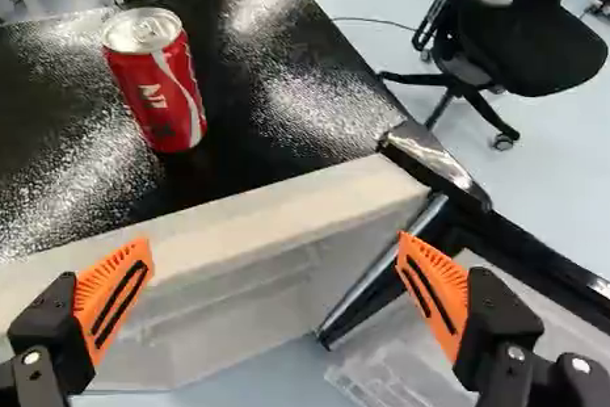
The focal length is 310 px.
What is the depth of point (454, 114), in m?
1.46
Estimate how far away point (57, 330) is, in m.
0.11
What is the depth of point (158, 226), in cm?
23.8
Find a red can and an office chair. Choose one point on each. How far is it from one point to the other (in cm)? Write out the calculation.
Red can: at (159, 82), depth ≈ 23.2 cm
Office chair: at (525, 36), depth ≈ 103.8 cm
Gap in the image plane ≈ 101.0 cm
Depth gap = 103.8 − 23.2 = 80.6 cm
Distance = √(gap in the image plane² + depth gap²) = √(101.0² + 80.6²) = 129.2 cm
